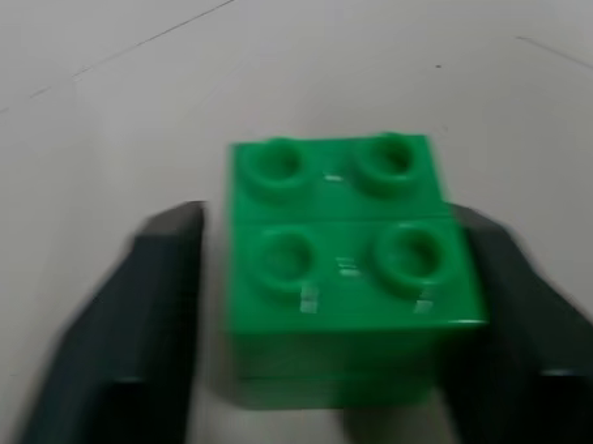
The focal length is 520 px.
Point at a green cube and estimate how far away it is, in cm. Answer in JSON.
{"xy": [352, 280], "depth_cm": 6.9}
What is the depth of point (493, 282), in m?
0.070
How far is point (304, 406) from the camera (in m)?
0.090
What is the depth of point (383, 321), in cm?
6.5
